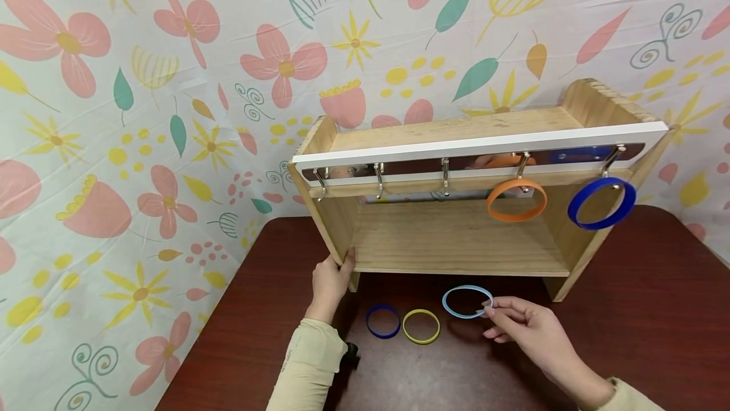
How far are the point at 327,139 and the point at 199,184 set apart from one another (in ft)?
1.135

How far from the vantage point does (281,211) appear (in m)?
0.830

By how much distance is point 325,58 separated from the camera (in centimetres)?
45.4

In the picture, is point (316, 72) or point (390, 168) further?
point (390, 168)

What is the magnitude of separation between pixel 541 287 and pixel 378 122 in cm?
46.8

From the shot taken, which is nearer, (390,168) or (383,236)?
(383,236)

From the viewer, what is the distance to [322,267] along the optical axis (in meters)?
0.508

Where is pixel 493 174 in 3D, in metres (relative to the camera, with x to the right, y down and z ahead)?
(0.165, -0.042, 0.322)

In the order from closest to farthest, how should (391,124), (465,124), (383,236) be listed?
(465,124), (391,124), (383,236)

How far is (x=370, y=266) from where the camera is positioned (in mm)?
516

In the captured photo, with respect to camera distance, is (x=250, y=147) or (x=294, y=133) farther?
(x=250, y=147)

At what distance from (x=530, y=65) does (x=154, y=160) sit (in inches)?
26.27

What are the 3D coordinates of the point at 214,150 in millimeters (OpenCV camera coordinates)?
(-334, -147, 642)

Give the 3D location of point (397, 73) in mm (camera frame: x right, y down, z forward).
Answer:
(72, -244, 451)

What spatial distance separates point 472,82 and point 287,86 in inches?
12.64

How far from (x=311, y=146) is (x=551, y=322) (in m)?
0.419

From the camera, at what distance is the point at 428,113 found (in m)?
0.506

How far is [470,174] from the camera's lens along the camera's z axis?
0.329 m

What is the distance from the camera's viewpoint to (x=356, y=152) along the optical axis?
0.321 m

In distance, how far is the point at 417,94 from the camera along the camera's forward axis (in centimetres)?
47.7

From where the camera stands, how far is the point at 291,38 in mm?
433

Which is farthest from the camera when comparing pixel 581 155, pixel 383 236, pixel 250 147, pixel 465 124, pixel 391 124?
pixel 250 147

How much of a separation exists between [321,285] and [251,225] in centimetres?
42.2
